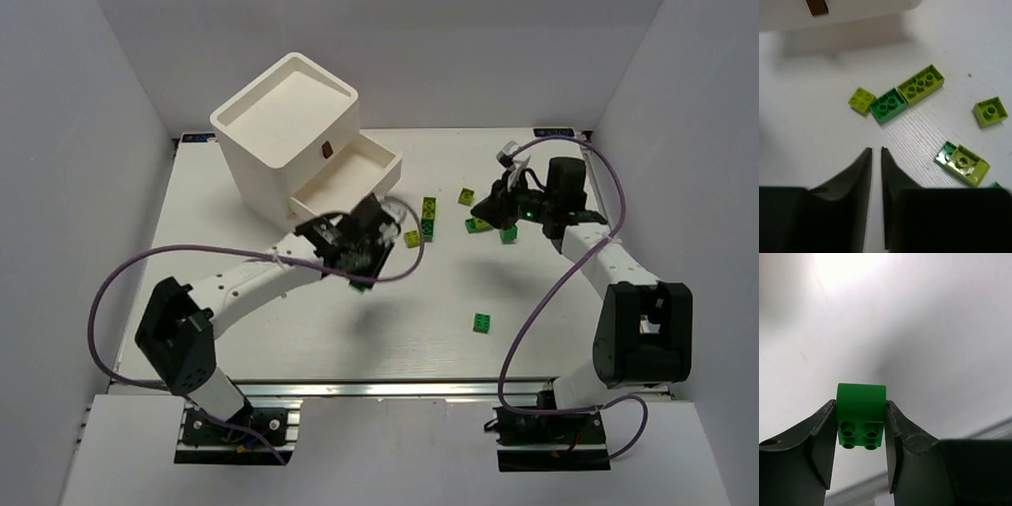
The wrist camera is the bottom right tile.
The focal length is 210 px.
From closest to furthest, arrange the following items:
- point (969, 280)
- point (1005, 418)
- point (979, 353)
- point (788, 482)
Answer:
point (788, 482), point (969, 280), point (979, 353), point (1005, 418)

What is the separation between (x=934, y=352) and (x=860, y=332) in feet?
0.292

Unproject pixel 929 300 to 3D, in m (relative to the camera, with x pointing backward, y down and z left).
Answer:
(-0.228, -0.085, -0.047)

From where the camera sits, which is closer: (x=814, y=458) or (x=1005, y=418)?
(x=814, y=458)

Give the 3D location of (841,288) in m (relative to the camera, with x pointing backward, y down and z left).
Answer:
(-0.220, -0.098, 0.048)

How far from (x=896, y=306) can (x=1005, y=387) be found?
0.169 meters

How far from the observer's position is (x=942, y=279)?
22.0 cm

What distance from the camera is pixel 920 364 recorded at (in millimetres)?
254

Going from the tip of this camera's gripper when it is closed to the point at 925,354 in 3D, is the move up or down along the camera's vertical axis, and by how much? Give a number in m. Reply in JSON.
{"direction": "up", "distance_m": 0.048}

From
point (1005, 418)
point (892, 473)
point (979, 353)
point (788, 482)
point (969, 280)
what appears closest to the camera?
point (788, 482)

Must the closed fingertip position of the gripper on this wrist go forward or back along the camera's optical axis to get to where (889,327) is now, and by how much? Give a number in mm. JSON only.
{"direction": "forward", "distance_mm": 89}

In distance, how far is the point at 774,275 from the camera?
0.213 metres

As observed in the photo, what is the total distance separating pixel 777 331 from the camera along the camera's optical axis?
235 millimetres

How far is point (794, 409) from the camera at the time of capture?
10.75 inches

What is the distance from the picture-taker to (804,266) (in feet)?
0.692

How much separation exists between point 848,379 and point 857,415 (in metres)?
0.129

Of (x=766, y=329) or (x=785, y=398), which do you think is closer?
(x=766, y=329)

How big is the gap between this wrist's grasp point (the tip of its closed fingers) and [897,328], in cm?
12.2

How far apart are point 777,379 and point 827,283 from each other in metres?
0.135

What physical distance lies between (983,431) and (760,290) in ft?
1.081

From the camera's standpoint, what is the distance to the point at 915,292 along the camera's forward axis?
22.4 cm

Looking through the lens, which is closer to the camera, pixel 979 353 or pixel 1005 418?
pixel 979 353

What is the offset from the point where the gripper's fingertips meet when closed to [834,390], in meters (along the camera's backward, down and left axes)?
(-0.116, -0.003, 0.049)

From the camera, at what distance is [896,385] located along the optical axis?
0.864 ft

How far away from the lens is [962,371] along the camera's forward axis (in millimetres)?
259

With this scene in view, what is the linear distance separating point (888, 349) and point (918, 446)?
18.6 centimetres

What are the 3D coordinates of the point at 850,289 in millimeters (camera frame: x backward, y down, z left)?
(-221, -97, 38)
